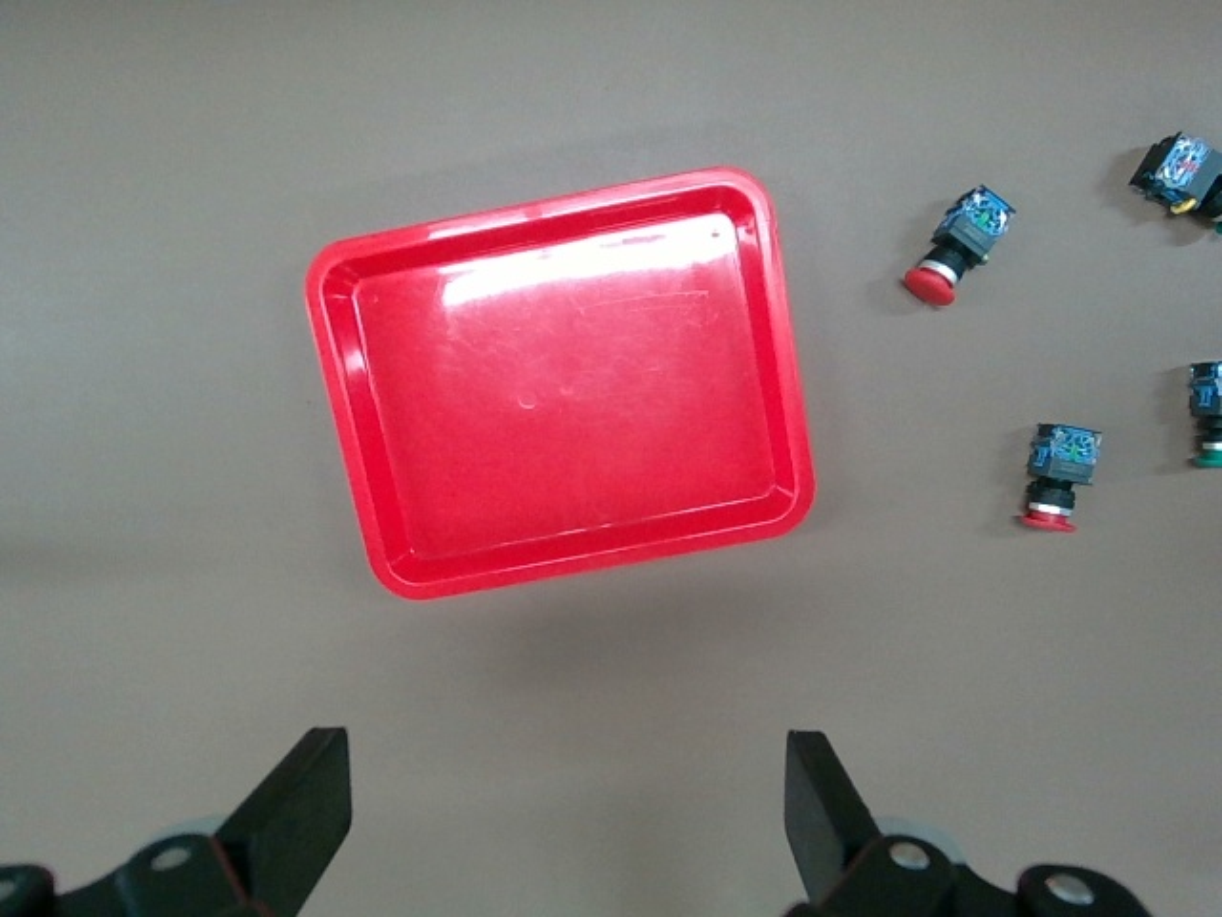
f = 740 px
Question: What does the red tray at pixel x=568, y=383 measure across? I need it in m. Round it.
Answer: 0.33

